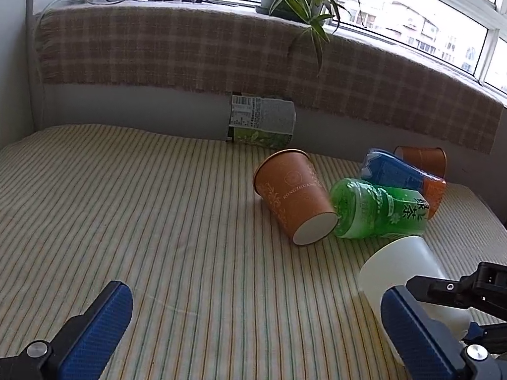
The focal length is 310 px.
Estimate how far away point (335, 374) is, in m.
0.210
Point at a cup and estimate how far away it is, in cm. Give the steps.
Pixel: (287, 181)
Opposite edges: (271, 155), (318, 239)
Apparent size = sqrt((318 - 271)^2 + (239 - 155)^2) = 96 px
Real size: about 10.1 cm
Distance = focal length * real size / apparent size = 310 * 10.1 / 96 = 32.6 cm
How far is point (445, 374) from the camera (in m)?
0.059
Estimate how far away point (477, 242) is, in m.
0.412
